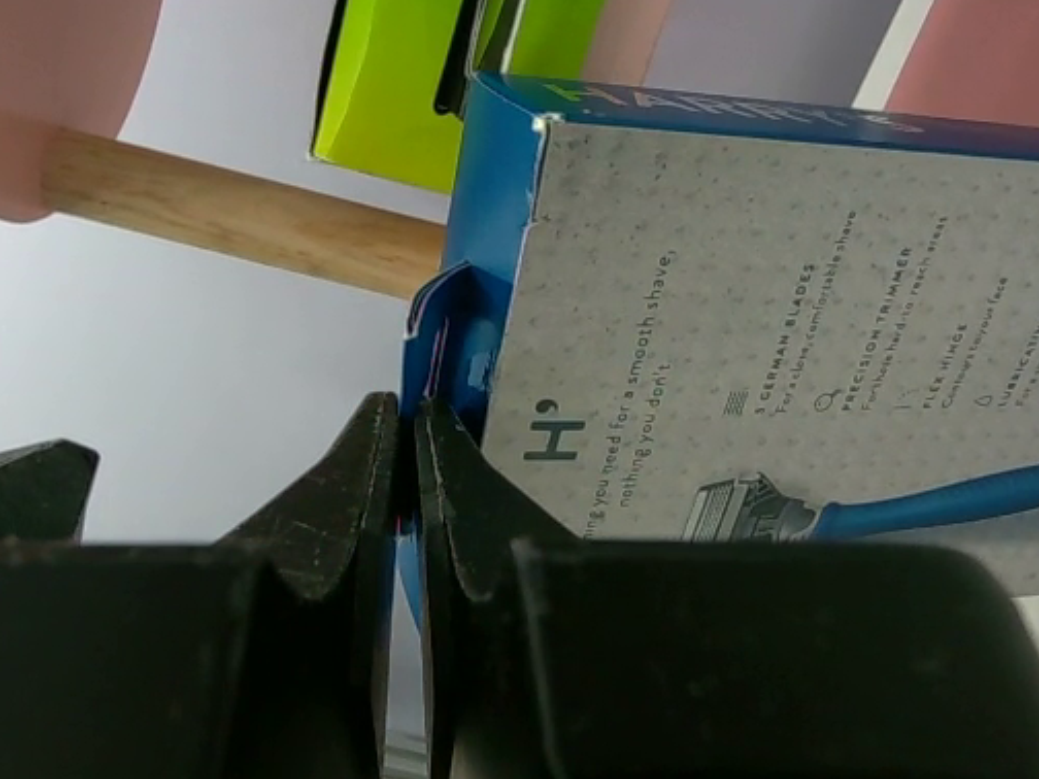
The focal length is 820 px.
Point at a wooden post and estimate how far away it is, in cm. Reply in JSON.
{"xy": [122, 186], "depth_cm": 27.8}
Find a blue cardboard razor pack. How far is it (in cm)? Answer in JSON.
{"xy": [714, 320], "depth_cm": 13.8}
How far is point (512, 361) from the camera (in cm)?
13.1
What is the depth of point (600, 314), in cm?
13.2
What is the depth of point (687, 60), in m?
0.470
